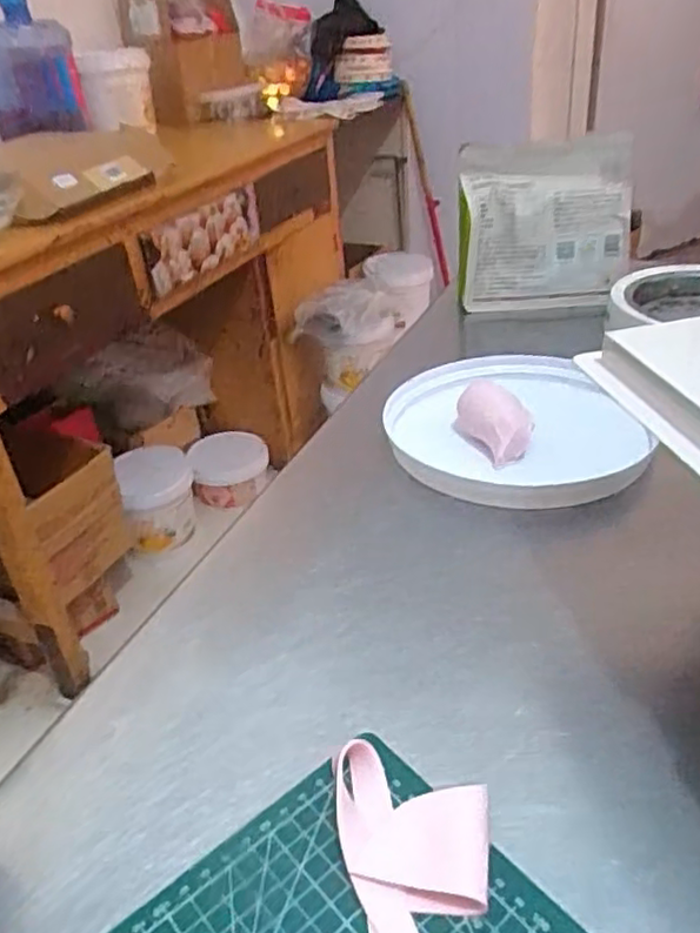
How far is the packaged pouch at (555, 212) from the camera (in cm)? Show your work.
Edges: (544, 143), (544, 310)
Actual size ≈ 18.0 cm
Size in the image = 310 − 143 = 167 px
Focal length ≈ 760 px
Depth = focal length × actual size ÷ size in the image = 760 × 18.0 ÷ 167 = 81.9 cm
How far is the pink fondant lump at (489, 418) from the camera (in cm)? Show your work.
Edges: (462, 392), (525, 452)
Actual size ≈ 6.7 cm
Size in the image = √((525 − 462)² + (452 − 392)²) = 87 px
Depth = focal length × actual size ÷ size in the image = 760 × 6.7 ÷ 87 = 58.5 cm
